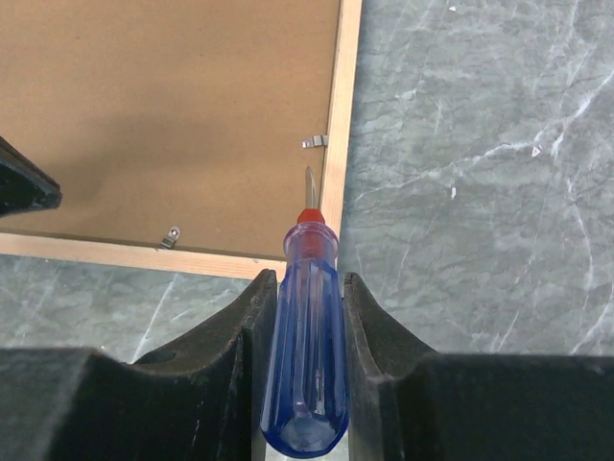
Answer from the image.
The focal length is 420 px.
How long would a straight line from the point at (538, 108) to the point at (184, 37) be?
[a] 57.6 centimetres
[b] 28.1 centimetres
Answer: [b]
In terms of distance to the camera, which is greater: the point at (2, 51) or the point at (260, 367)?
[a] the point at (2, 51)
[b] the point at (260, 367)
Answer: [a]
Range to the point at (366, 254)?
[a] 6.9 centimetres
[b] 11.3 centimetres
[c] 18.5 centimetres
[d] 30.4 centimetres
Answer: [d]
